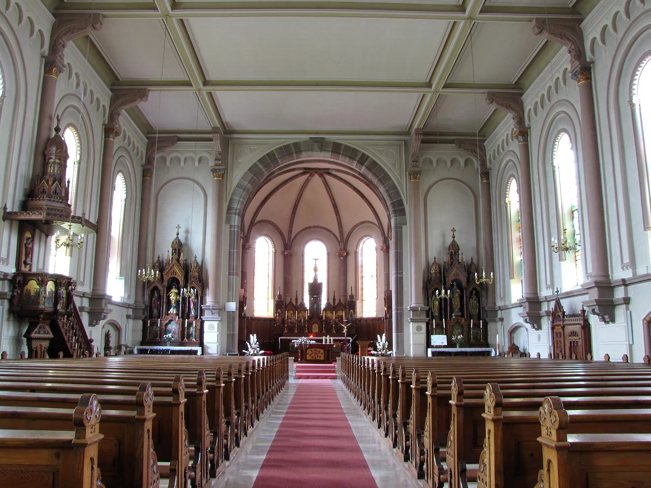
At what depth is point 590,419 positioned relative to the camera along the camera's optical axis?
283 cm

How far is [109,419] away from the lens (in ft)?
9.78

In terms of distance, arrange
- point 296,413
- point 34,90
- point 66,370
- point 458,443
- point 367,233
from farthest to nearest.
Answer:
point 367,233 → point 34,90 → point 296,413 → point 66,370 → point 458,443

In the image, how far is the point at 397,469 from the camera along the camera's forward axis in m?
5.42

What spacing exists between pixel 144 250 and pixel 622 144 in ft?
48.2

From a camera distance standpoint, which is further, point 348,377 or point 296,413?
point 348,377

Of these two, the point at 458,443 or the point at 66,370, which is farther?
the point at 66,370

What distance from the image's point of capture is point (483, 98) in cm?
1678

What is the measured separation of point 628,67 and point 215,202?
13195mm

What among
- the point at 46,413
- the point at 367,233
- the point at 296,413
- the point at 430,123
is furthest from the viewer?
the point at 367,233

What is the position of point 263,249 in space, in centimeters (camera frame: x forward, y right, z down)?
(2749, -329, 30)

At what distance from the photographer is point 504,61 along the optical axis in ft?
47.7

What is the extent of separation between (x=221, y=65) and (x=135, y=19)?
264 centimetres

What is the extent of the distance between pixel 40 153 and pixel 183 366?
6.82 m

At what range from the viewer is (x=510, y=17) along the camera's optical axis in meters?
12.0

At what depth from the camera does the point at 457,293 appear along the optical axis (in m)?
18.4

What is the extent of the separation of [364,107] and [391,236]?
5.06m

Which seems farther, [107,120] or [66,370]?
[107,120]

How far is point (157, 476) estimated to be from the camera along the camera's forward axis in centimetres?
321

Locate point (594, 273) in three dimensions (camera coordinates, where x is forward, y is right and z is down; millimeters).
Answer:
(11259, 5815, 643)

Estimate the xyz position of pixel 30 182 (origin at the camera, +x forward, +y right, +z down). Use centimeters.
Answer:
(1115, -632, -132)

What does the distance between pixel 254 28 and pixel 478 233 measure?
10953mm

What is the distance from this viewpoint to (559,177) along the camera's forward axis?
14.1 metres
